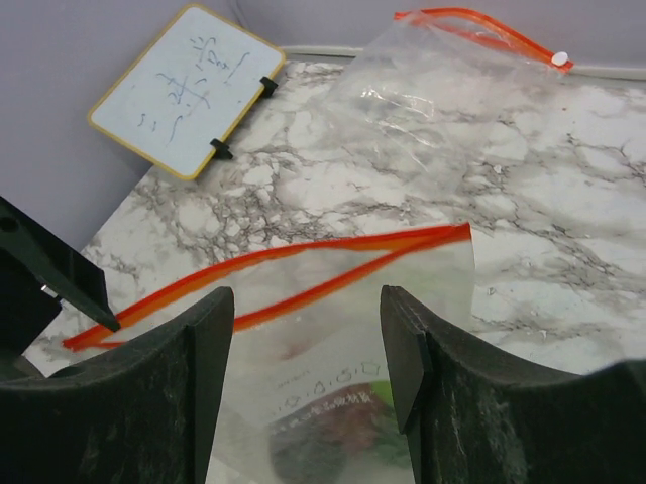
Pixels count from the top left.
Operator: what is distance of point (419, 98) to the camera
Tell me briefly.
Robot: The camera depth at point (419, 98) is 56.0cm.
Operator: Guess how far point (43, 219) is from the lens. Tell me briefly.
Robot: Point (43, 219) has a depth from the camera of 67.4cm.
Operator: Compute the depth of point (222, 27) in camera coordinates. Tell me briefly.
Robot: The camera is separated from point (222, 27) by 71.0cm.
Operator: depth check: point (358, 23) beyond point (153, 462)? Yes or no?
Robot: yes
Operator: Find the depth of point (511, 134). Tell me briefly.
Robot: The camera is separated from point (511, 134) by 46.8cm.
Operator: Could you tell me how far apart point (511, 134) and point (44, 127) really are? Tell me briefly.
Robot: The real-world distance between point (511, 134) and point (44, 127) is approximately 69.4cm.
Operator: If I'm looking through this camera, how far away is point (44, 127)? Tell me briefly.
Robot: The camera depth at point (44, 127) is 63.2cm.
